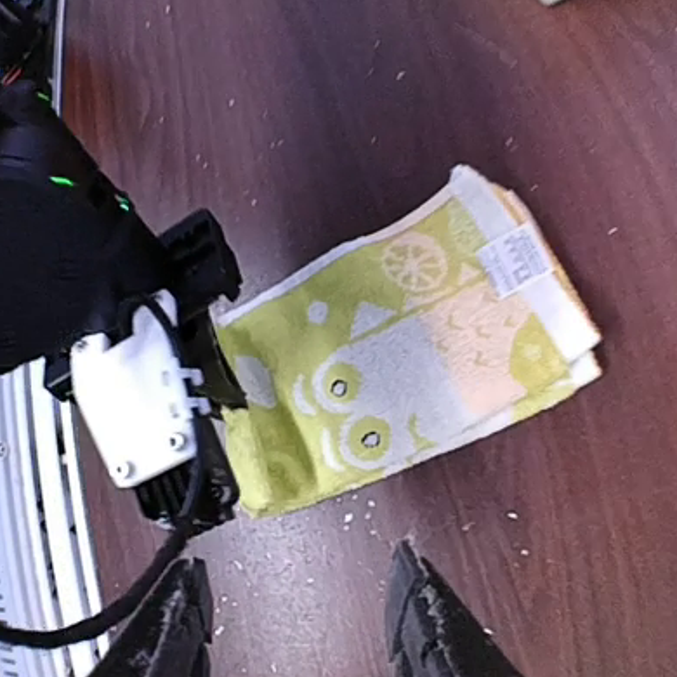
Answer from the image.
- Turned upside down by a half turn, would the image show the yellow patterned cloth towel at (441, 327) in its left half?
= yes
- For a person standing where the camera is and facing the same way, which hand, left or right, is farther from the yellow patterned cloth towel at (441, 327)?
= left
